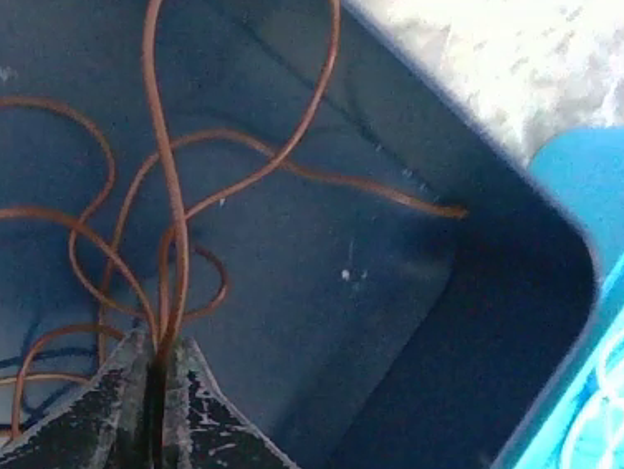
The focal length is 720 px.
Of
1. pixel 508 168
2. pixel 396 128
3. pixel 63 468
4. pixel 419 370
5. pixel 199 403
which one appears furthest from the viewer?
pixel 419 370

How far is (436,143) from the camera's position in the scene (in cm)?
17.6

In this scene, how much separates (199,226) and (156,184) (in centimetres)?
1.6

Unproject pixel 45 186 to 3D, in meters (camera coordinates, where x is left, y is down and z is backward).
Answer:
(0.067, -0.012, -0.173)

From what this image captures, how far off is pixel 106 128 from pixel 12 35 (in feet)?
0.104

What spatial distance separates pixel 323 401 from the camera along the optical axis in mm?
214

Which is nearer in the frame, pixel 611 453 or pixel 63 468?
pixel 63 468

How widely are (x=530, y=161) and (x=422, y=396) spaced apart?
0.082 m

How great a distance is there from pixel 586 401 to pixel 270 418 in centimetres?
11.0

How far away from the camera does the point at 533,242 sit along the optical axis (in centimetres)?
18.7

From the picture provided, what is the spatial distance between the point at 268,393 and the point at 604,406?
0.119 m

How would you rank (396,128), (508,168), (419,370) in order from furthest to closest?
(419,370) → (396,128) → (508,168)

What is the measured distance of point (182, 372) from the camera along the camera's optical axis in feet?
0.365

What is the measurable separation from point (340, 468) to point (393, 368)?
0.034 m

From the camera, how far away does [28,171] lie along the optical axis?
0.170 m

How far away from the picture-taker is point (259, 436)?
90 mm

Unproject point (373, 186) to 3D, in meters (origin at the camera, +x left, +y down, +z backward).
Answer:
(-0.016, -0.013, -0.207)

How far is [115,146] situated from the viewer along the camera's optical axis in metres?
0.179

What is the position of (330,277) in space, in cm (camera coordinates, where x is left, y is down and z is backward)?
(-0.4, 1.2, -20.9)

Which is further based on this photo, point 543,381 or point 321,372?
point 321,372

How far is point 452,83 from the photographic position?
0.718ft

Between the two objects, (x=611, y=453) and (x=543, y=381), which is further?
(x=611, y=453)

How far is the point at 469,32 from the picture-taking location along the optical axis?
219mm
